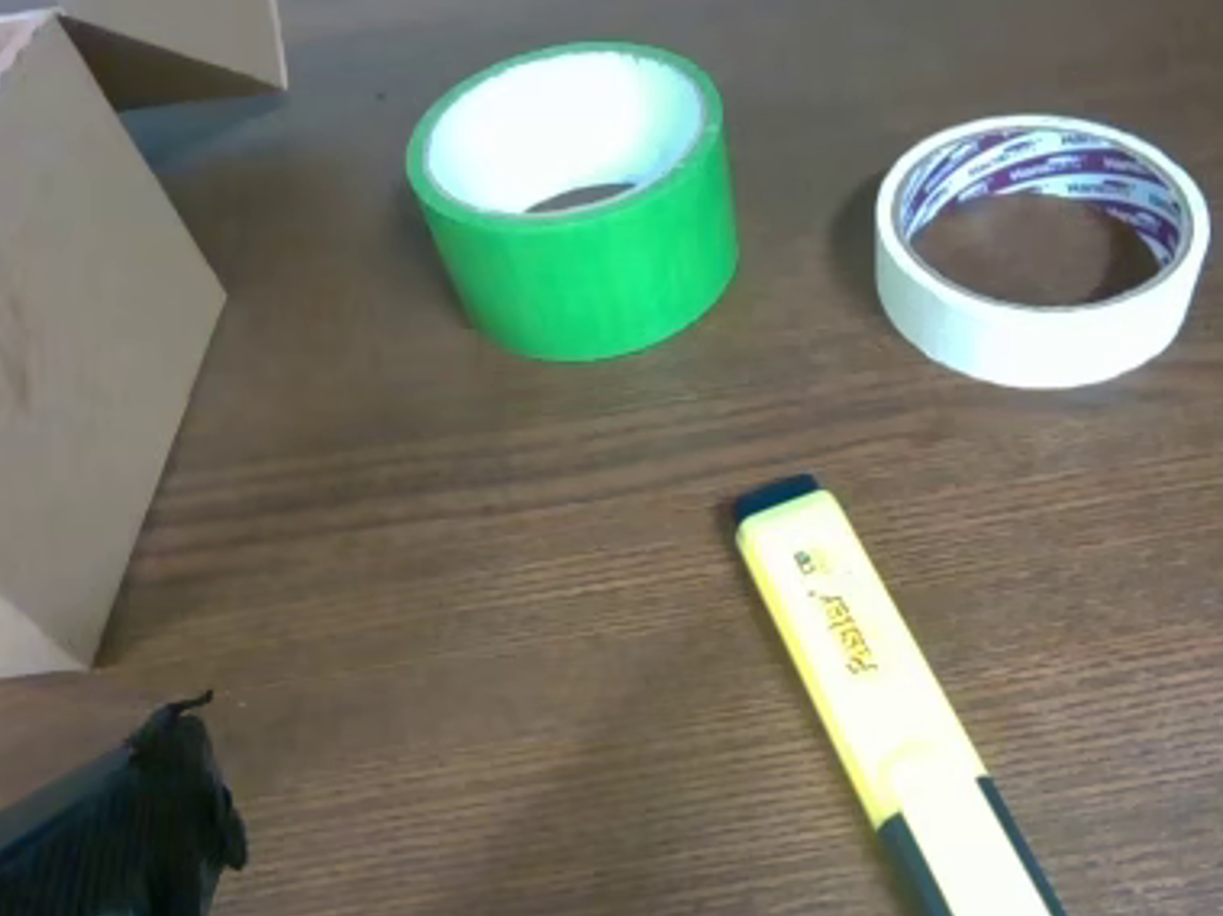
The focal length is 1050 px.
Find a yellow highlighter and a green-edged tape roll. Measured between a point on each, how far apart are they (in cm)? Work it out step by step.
Yellow highlighter: at (911, 759), depth ≈ 20.4 cm
Green-edged tape roll: at (588, 278), depth ≈ 28.1 cm
Offset in the image plane ≈ 12.6 cm
Depth offset = 28.1 - 20.4 = 7.7 cm
Straight-line distance = sqrt(offset in the image plane^2 + depth offset^2) = sqrt(12.6^2 + 7.7^2) = 14.8 cm
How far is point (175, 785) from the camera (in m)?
0.086
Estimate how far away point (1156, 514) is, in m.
0.252
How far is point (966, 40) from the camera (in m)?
0.398
